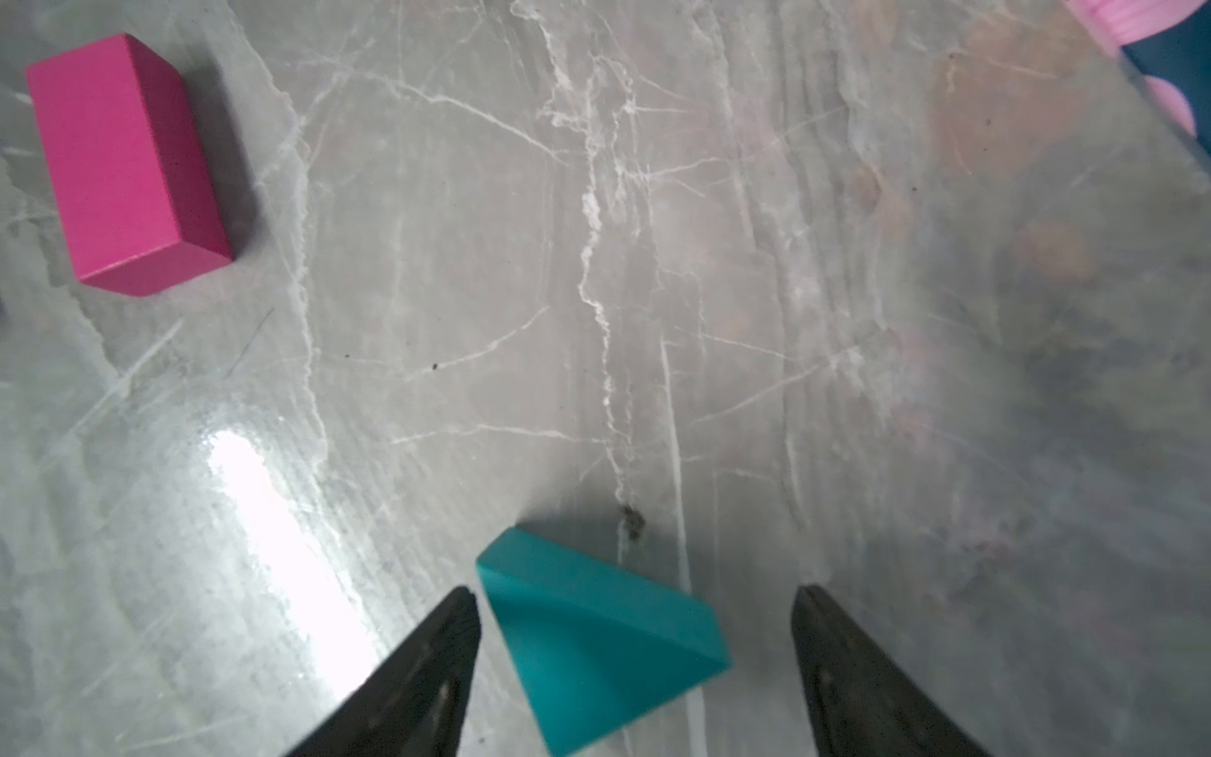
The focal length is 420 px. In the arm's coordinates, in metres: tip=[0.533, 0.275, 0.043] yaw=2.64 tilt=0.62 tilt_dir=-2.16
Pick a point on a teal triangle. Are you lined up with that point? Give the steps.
Teal triangle: at (591, 629)
Going straight down, the gripper lands at: (635, 618)
Gap right in the image ≈ -0.010 m
Gap up in the image ≈ -0.001 m
Image right, in the arm's axes = (cos(yaw), sin(yaw)) = (cos(2.64), sin(2.64)) = (-0.877, 0.481)
Image up, in the arm's axes = (-sin(yaw), cos(yaw)) = (-0.481, -0.877)
Move = gap right * image right + gap up * image up = -0.010 * (-0.877, 0.481) + (-0.001) * (-0.481, -0.877) = (0.009, -0.004) m
Goal = tip + move = (0.533, 0.275) + (0.009, -0.004) = (0.542, 0.271) m
Distance to move = sqrt(0.009^2 + (-0.004)^2) = 0.010 m
Lined up (within 0.02 m)? 0.010 < 0.02, so yes
